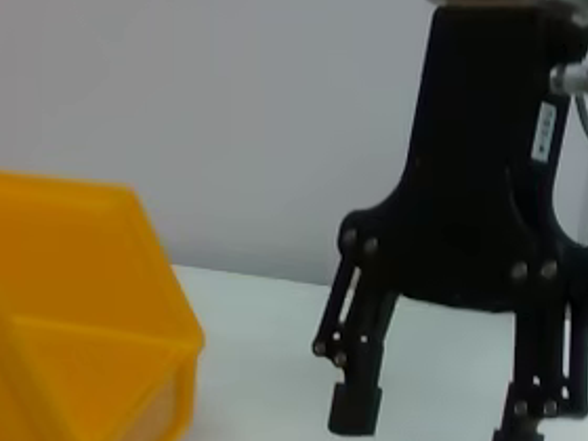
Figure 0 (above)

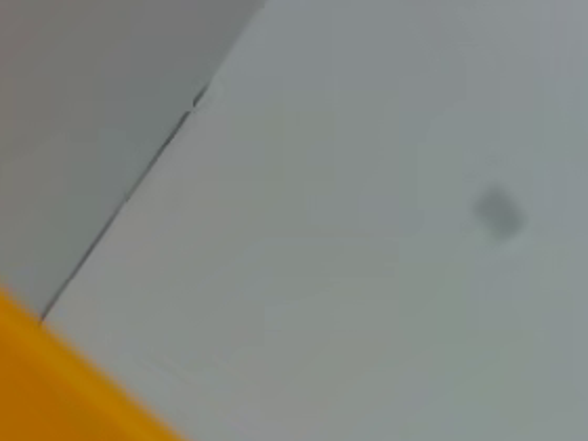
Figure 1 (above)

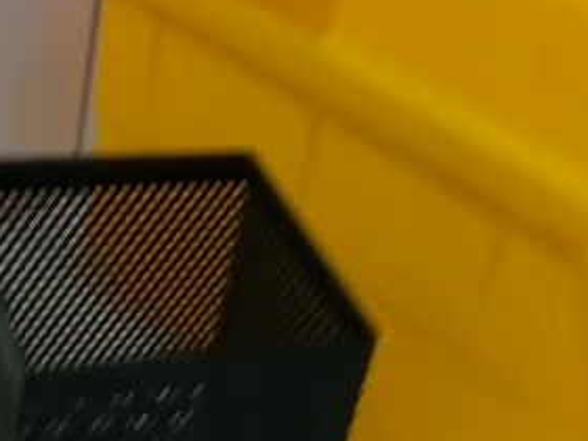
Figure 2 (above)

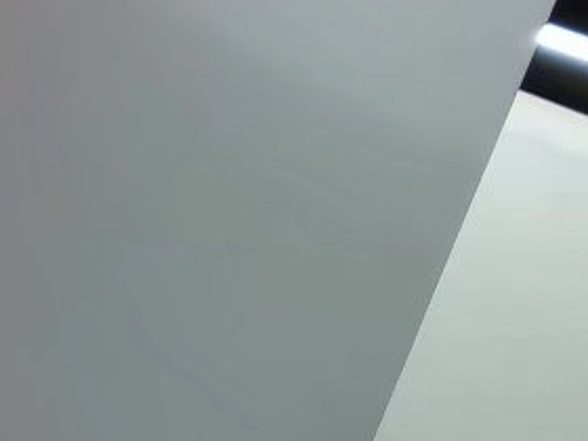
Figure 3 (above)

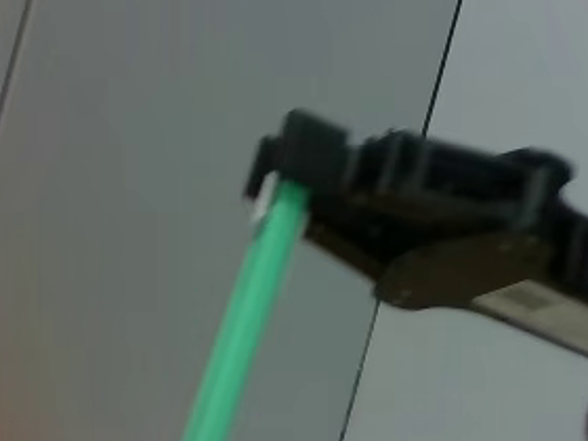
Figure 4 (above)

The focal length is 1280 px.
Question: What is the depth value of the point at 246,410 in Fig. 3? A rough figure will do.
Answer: 30 inches.

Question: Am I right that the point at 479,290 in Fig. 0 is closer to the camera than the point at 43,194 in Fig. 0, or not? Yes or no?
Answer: Yes.

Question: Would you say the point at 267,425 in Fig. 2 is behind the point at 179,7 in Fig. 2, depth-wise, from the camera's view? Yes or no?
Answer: No.

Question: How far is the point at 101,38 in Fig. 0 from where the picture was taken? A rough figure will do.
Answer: 33 inches.

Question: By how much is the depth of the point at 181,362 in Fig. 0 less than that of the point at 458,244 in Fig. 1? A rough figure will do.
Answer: 11 inches.

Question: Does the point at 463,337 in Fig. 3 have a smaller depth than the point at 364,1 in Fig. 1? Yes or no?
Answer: No.

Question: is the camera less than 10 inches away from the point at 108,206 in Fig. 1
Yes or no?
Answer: No.

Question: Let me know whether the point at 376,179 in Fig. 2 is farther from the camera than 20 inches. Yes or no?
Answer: No.

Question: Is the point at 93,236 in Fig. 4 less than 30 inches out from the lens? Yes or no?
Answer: Yes.

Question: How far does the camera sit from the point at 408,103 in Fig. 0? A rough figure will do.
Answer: 32 inches.

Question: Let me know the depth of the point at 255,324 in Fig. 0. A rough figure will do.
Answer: 29 inches.

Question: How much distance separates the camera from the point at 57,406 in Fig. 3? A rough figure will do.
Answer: 30 inches.

